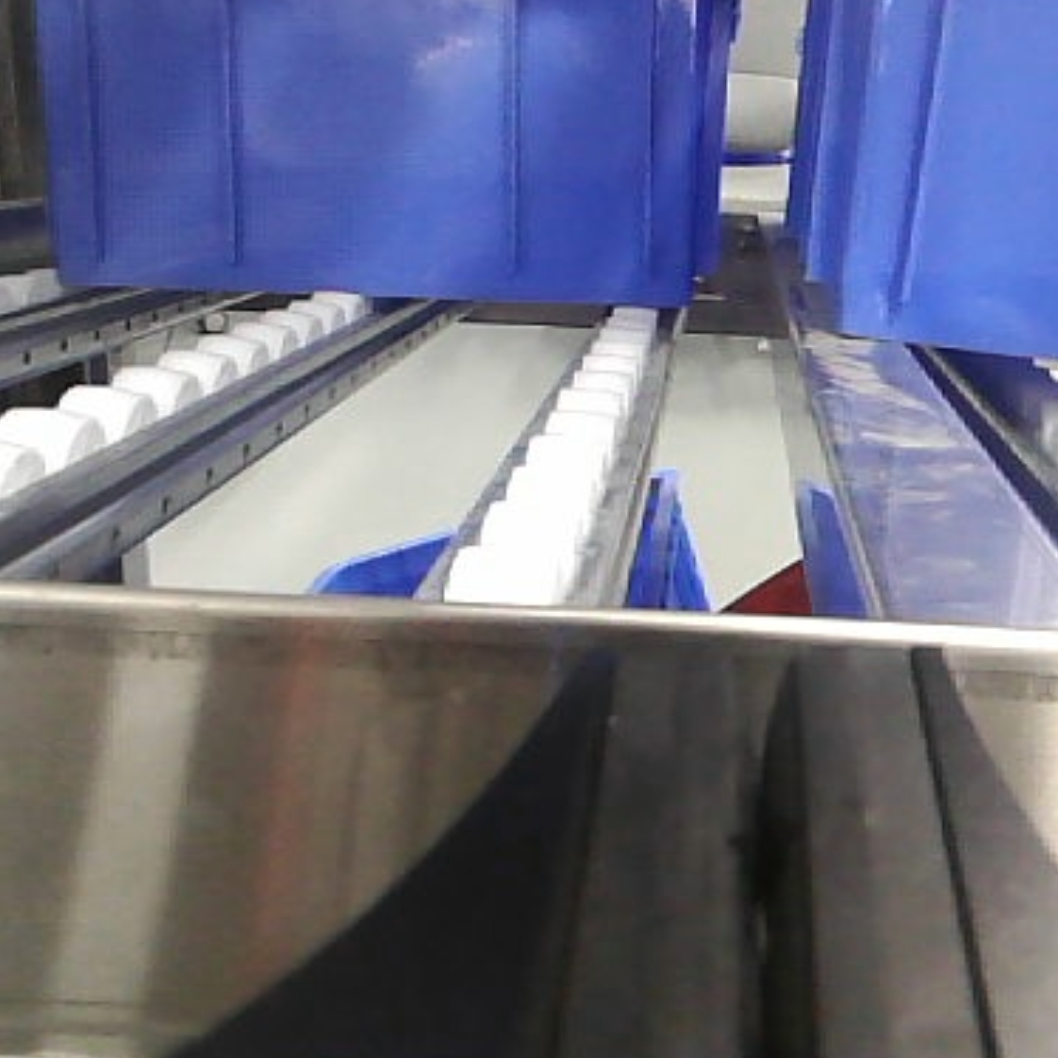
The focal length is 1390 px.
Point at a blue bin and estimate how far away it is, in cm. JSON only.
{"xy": [374, 117], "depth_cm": 67.3}
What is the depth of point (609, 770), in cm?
8.7
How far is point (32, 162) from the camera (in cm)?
83.3
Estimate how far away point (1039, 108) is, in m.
0.474
